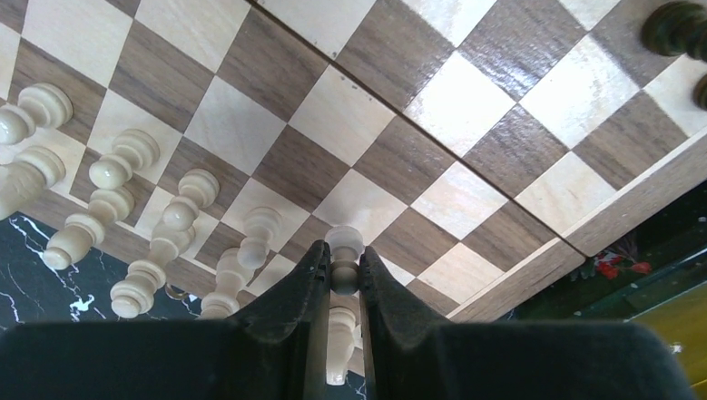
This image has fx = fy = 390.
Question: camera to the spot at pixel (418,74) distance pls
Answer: The camera is 13.7 centimetres from the spot at pixel (418,74).

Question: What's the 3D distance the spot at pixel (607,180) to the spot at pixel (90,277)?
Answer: Approximately 28.1 centimetres.

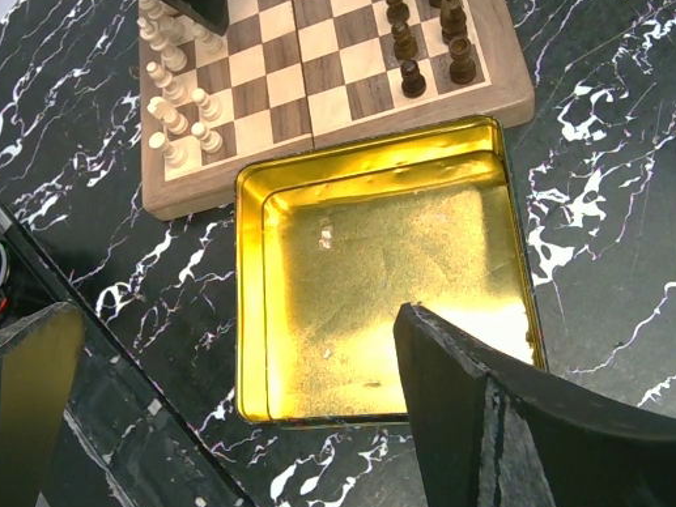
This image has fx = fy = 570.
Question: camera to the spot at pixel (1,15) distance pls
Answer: The camera is 59.9 centimetres from the spot at pixel (1,15).

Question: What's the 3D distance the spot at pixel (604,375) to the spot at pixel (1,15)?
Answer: Approximately 68.3 centimetres.

